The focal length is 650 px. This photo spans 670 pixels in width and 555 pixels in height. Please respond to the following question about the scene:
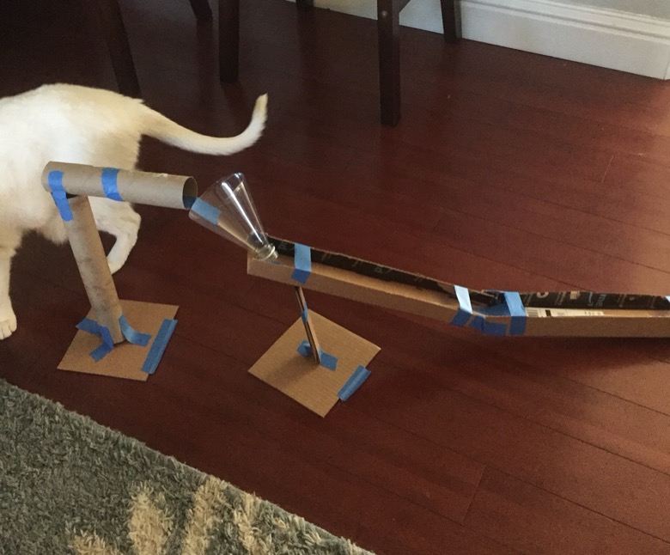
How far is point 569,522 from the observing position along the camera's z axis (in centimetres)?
106

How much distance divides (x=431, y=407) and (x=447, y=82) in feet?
3.68

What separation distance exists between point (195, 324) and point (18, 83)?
1171 millimetres

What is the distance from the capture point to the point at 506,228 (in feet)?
5.03

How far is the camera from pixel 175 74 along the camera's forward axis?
2043 mm

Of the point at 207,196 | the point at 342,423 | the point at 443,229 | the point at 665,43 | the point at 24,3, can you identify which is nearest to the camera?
the point at 207,196

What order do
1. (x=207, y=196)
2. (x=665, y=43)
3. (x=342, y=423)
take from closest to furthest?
1. (x=207, y=196)
2. (x=342, y=423)
3. (x=665, y=43)

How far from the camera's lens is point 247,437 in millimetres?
1186

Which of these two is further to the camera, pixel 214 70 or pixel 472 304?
pixel 214 70

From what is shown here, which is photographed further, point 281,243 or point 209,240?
point 209,240

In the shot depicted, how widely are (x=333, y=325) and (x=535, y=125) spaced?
89 centimetres

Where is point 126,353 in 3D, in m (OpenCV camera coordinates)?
(-0.42, 0.15, 1.32)

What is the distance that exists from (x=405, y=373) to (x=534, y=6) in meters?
1.29

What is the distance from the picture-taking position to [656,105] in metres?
1.82

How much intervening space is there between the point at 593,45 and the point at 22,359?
1744 millimetres

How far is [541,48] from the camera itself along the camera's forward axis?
6.60 ft

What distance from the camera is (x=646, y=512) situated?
106cm

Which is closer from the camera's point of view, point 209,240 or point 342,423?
point 342,423

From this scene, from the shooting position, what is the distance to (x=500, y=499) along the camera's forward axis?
1.09 meters

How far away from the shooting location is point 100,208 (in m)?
1.37

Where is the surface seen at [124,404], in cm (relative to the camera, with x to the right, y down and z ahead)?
(-40, 24, 124)

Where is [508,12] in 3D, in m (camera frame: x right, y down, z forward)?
(0.53, -0.81, 1.99)

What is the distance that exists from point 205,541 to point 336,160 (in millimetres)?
1036
